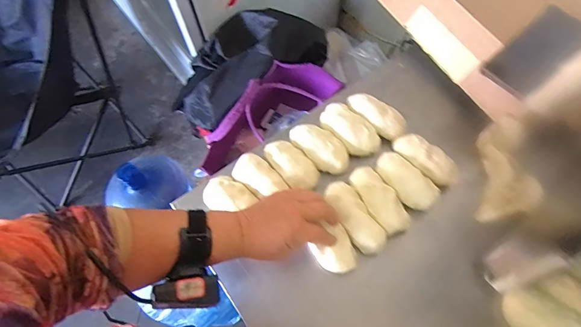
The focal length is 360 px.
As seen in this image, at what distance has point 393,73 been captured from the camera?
613 mm

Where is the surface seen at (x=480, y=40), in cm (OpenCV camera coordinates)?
(29.8, -19.4, 56.3)

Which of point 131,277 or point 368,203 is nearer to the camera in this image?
point 131,277

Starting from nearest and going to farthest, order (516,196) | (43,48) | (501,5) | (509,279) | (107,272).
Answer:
(107,272) → (509,279) → (516,196) → (501,5) → (43,48)

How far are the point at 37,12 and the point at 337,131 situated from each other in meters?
1.258

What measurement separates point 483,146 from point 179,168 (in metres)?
0.824

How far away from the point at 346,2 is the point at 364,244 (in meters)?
1.006

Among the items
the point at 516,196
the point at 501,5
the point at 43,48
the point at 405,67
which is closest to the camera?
the point at 516,196

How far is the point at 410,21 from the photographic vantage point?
61.6 centimetres

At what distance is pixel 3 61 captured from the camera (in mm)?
1164

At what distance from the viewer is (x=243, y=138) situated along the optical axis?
2.934 ft

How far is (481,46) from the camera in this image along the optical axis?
0.558 meters

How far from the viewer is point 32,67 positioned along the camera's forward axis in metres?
1.222

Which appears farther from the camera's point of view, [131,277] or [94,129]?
[94,129]

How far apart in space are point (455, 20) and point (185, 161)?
1.197 metres

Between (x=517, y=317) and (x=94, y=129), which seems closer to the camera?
(x=517, y=317)

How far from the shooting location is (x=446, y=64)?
0.582m

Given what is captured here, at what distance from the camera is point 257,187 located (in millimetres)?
503

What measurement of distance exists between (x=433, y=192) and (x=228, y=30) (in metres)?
0.683

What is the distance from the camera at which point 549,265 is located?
1.249ft

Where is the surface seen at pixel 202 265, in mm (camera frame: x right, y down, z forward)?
(-99, 115, 403)

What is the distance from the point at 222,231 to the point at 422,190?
0.275 metres

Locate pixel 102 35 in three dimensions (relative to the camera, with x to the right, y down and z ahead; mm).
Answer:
(-926, -627, 1758)
